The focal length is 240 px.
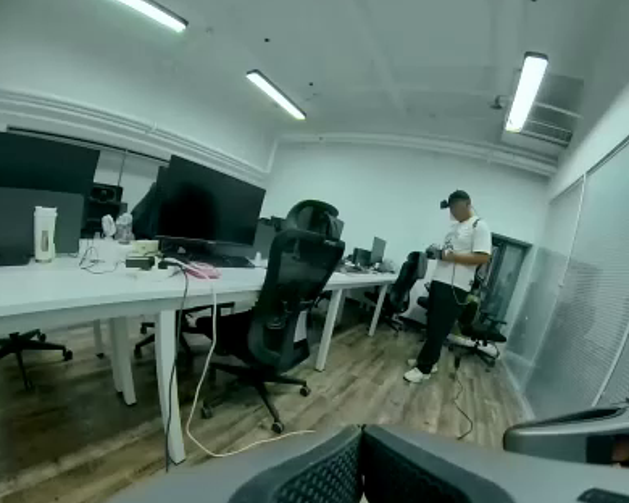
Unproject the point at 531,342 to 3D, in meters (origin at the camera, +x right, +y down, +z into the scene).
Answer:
(2.290, 0.864, 1.835)

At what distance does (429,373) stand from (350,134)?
392.2cm

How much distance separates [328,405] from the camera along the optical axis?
131.8cm

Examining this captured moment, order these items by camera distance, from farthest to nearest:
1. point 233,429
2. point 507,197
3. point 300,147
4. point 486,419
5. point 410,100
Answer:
point 300,147 → point 410,100 → point 507,197 → point 486,419 → point 233,429

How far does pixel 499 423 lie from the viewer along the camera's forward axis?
3.922 feet

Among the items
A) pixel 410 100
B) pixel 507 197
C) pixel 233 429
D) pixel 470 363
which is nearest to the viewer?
pixel 233 429

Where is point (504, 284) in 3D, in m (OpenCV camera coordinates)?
(2.961, 0.394, 3.127)

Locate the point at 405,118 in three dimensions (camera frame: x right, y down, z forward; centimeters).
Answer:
(141.4, -227.7, 379.9)

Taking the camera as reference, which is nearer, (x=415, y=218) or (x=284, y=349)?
(x=284, y=349)

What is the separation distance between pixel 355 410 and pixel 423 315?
249.8 centimetres

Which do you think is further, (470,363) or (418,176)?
(418,176)

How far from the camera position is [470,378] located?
76.27 inches

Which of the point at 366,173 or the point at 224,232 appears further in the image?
the point at 366,173

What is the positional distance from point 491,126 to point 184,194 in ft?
13.475

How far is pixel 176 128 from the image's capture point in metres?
3.417

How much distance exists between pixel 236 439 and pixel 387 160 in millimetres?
4211

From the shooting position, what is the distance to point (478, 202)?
3.202 meters

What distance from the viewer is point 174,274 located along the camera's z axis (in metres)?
0.886

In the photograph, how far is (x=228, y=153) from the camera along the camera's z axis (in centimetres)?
418.2

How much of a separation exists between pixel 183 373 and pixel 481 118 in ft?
15.143

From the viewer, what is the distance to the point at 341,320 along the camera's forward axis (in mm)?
3149

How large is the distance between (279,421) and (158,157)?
12.799 ft

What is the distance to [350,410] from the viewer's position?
50.83 inches
